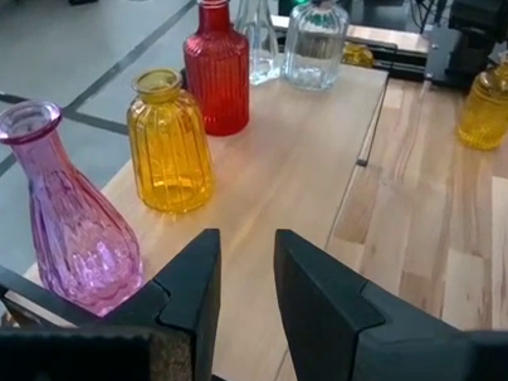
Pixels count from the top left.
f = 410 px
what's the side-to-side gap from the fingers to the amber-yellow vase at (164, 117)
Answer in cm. Maybe 4.7 centimetres to the left.
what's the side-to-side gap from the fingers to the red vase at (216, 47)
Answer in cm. Maybe 1.0 centimetres to the left.
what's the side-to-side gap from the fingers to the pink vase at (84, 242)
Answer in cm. Maybe 8.8 centimetres to the left.
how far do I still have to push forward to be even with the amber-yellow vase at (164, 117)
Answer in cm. Looks like 18.6 centimetres.
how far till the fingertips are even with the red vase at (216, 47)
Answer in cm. It's 26.7 centimetres.
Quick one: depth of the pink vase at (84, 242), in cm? About 24.1 centimetres from the camera.
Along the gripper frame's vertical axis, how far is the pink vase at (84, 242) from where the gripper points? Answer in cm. Move the gripper 6.3 centimetres down.
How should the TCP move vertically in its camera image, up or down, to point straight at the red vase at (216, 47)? Up, in the camera frame.
